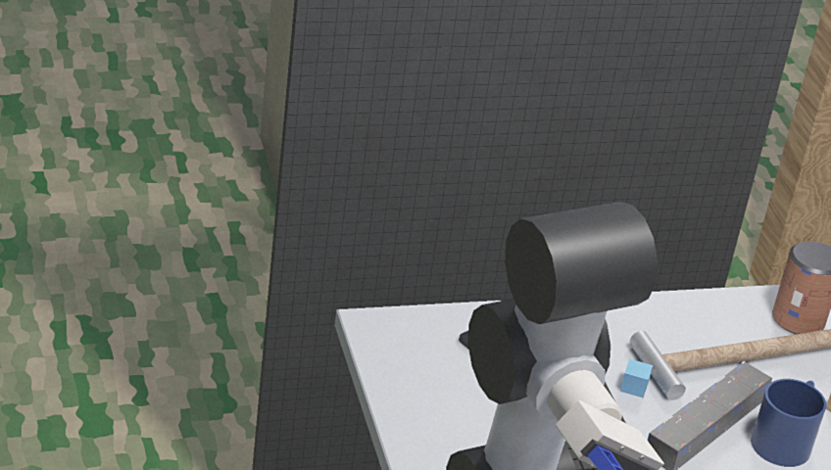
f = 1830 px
In terms of distance to the camera, between the can @ 805,289 and the spot at pixel 810,223 the larger belongs to the spot at pixel 810,223.
The z-distance from the camera to the hammer @ 719,355 is 2.4 metres.
Weighing the spot at pixel 489,363 against the cube @ 636,378 for camera distance, the nearer is the spot at pixel 489,363.
Of the spot at pixel 530,448 and the box @ 708,415, the one nearer the lens is the spot at pixel 530,448.
From the lens, the spot at pixel 691,278 is about 3.0 metres away.
The depth at the spot at pixel 828,266 is 2.4 metres.
